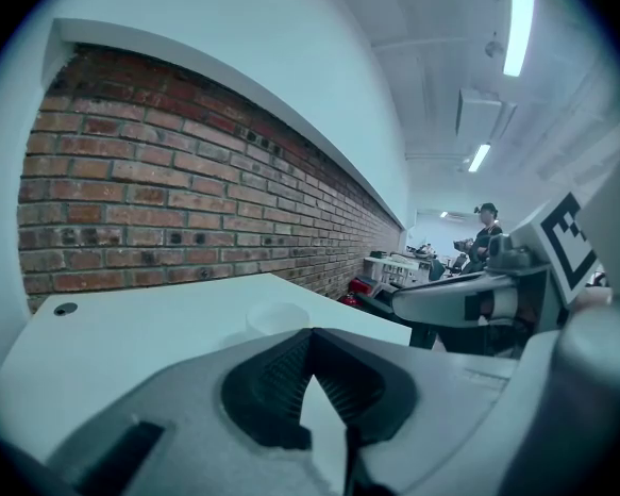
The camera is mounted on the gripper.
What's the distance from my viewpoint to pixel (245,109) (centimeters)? 48.7 centimeters
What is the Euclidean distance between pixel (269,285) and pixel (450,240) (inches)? 192.4 inches
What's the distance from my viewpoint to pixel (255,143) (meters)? 0.565 meters
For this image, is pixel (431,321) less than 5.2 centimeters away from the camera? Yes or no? no
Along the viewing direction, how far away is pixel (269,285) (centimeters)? 57.4 centimeters
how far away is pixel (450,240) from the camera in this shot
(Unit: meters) 3.513 meters
